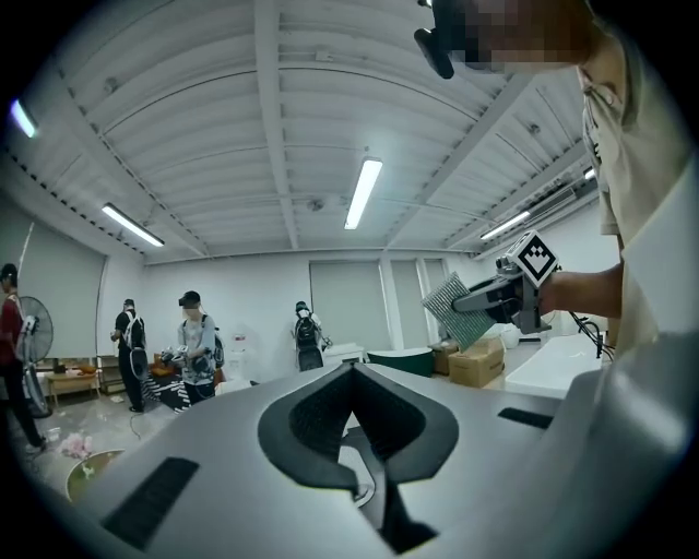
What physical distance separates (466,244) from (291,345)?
505.7cm

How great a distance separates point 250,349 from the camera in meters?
2.62

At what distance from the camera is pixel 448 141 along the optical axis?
1317 millimetres

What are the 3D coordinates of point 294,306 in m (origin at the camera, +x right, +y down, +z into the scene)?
(-1.044, 0.473, 3.056)

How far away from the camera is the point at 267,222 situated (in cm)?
248.4

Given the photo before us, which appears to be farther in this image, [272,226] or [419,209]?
[272,226]

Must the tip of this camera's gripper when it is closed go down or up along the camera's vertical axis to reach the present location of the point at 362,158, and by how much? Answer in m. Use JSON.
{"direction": "up", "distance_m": 1.423}

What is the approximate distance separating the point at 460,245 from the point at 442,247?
66.7 centimetres

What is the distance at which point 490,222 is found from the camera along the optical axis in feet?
8.42

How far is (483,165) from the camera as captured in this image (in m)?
1.56

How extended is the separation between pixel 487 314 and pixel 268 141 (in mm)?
1773

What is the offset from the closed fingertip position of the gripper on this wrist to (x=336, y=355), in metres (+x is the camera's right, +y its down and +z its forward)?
(-0.200, 1.131, 2.402)

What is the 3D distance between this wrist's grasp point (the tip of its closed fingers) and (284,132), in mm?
1903

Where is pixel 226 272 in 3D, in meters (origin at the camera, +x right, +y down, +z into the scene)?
(-2.467, -0.186, 2.895)

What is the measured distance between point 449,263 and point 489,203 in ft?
6.54

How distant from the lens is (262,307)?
290.2cm

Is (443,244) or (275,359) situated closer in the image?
(275,359)

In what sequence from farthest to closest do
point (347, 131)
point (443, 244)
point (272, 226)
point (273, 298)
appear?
point (443, 244), point (273, 298), point (272, 226), point (347, 131)

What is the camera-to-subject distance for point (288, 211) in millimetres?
2110

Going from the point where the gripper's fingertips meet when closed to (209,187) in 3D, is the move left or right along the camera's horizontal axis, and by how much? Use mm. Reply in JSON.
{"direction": "left", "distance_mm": 1756}

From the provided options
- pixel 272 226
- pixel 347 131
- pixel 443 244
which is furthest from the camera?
pixel 443 244

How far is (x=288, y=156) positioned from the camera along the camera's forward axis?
4.752ft

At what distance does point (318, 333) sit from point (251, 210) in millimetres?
2088

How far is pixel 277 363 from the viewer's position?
2.67 meters

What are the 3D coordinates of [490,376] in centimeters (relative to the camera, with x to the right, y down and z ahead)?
(217.5, 145.3, 185.9)

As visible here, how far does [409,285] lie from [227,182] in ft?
12.59
